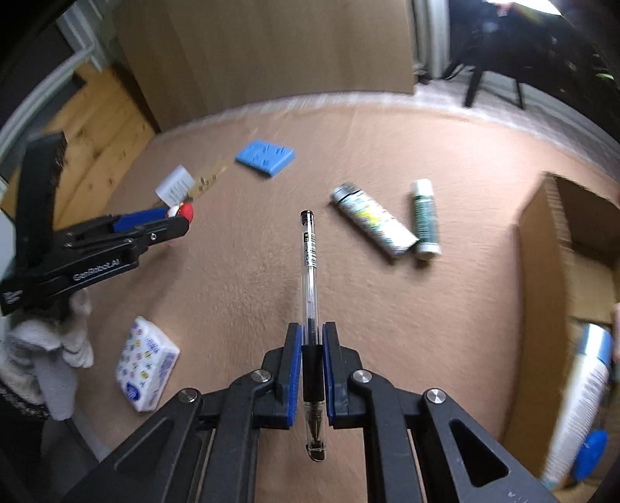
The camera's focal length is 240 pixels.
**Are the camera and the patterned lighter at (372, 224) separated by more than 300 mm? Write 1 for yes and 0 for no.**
0

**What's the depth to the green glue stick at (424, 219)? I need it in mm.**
160 mm.

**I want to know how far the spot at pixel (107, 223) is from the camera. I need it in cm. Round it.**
16 cm, roughly.

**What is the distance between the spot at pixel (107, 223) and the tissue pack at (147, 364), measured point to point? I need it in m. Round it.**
I'd say 0.13 m.

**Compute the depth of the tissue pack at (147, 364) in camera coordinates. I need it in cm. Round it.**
About 15 cm.

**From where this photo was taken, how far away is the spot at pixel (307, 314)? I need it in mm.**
It's roughly 124 mm from the lens.

